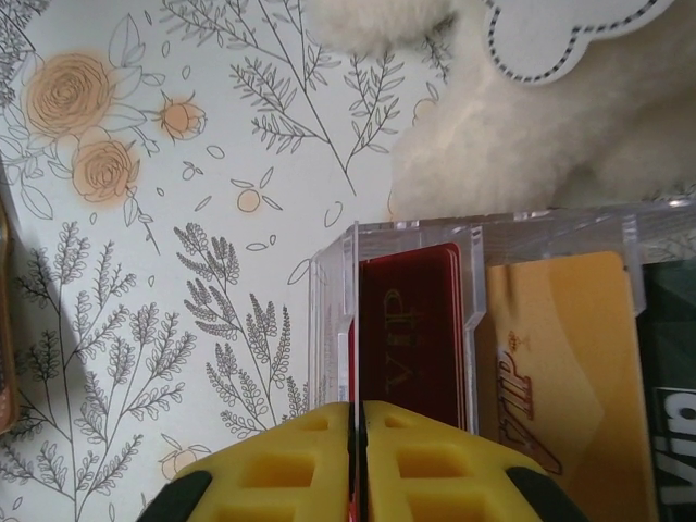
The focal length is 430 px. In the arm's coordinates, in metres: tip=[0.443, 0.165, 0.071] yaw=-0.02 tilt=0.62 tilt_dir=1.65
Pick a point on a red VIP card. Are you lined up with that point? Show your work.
Red VIP card: at (411, 339)
Where the gripper would land if lowered vertically: (365, 391)
Gap right in the image ~ 0.014 m
Gap up in the image ~ 0.017 m
Image right, in the arm's axes = (cos(yaw), sin(yaw)) = (cos(-0.02), sin(-0.02)) = (1.000, -0.020)
Image up, in the arm's axes = (-sin(yaw), cos(yaw)) = (0.020, 1.000)
Move = gap right * image right + gap up * image up = 0.014 * (1.000, -0.020) + 0.017 * (0.020, 1.000) = (0.014, 0.017) m
New position = tip + move = (0.443, 0.165) + (0.014, 0.017) = (0.457, 0.182) m
Distance to move = sqrt(0.014**2 + 0.017**2) = 0.022 m
Lined up (within 0.02 m)? 0.022 >= 0.02, so no
